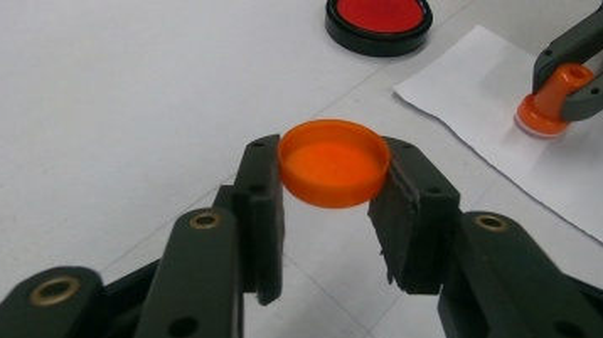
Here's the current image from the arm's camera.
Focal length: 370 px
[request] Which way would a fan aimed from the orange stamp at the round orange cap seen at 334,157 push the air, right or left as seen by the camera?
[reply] left
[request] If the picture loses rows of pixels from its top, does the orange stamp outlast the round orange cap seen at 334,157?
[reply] no
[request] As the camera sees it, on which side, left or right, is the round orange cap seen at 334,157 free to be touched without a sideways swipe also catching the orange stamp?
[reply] left
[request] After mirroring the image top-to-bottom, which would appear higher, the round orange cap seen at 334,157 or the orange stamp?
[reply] the round orange cap
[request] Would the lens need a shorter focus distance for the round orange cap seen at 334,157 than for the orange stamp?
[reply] yes
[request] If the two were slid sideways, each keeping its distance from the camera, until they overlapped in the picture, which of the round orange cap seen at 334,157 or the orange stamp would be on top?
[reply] the round orange cap
